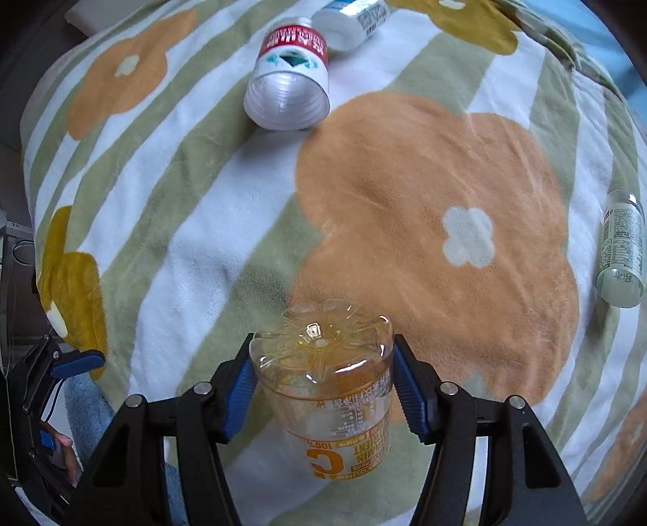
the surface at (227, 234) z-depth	181 millimeters
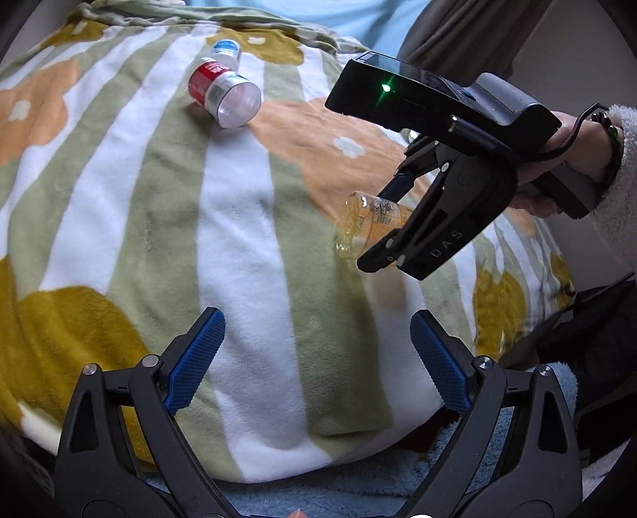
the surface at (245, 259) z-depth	182 millimeters
